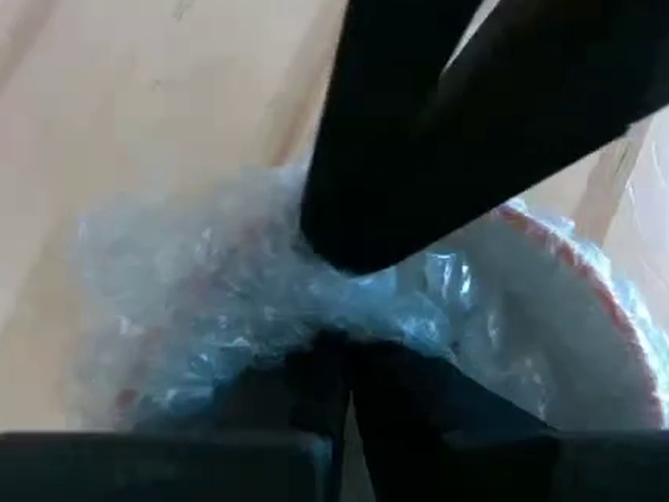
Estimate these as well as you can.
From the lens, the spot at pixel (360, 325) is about 9.3 cm away.
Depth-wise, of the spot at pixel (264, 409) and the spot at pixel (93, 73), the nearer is the spot at pixel (264, 409).
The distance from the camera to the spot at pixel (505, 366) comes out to 10.2 cm.
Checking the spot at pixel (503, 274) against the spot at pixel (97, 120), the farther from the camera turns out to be the spot at pixel (97, 120).
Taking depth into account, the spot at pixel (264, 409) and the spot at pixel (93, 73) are 12.8 cm apart.
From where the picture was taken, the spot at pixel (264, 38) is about 15.7 cm away.
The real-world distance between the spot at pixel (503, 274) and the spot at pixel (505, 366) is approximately 1.9 cm.
